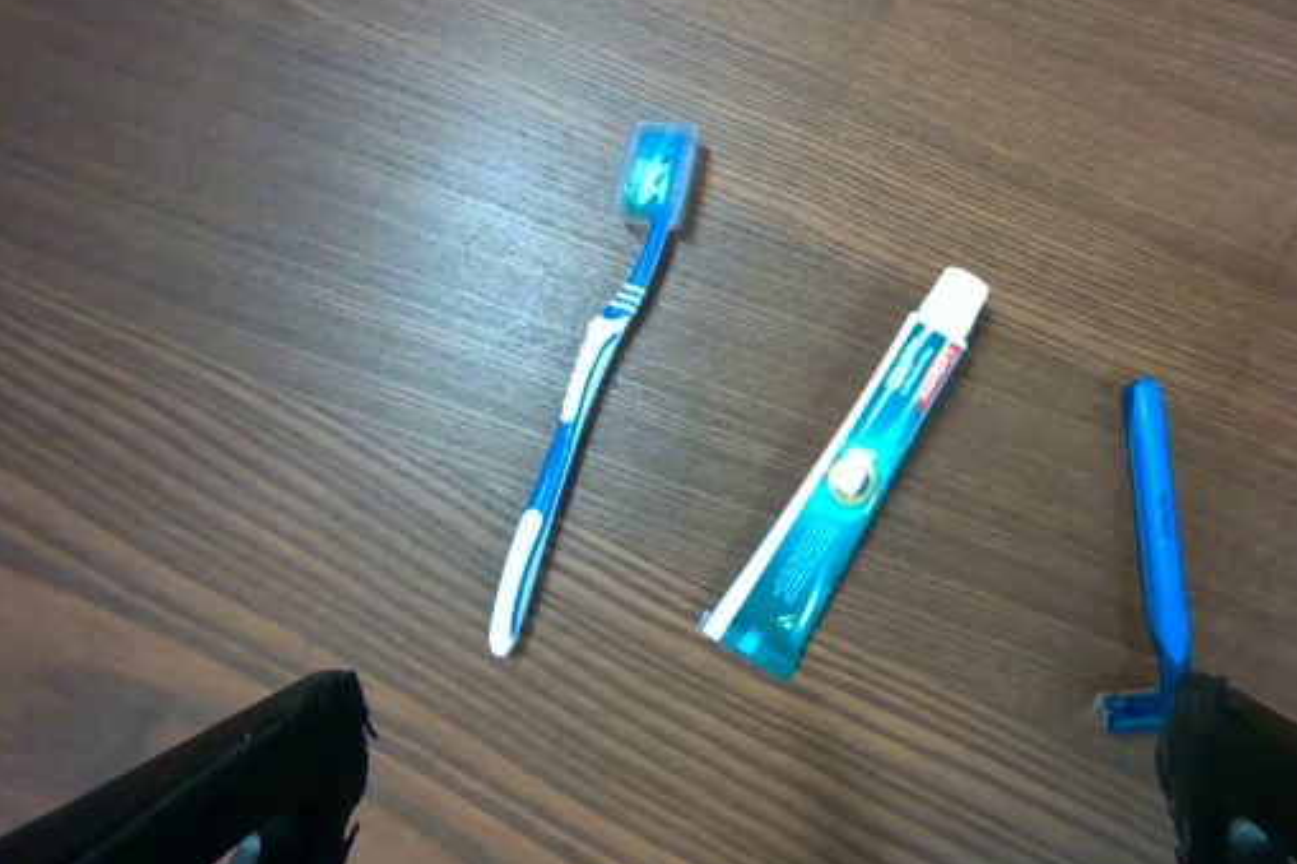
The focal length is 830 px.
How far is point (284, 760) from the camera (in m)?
0.080
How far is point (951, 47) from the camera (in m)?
0.292
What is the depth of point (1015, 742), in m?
0.271
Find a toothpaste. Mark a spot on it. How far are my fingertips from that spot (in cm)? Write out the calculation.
Where the fingertips would meet: at (760, 713), depth ≈ 9.5 cm
Toothpaste: at (763, 618), depth ≈ 26.9 cm
Ahead = object depth - fingertip depth = 26.9 - 9.5 = 17.4 cm
Right of the fingertips ≈ -0.1 cm
Down from the fingertips ≈ 3.0 cm
Distance = √(ahead² + right² + down²) = √(17.4² + (-0.1)² + 3.0²) = 17.7 cm
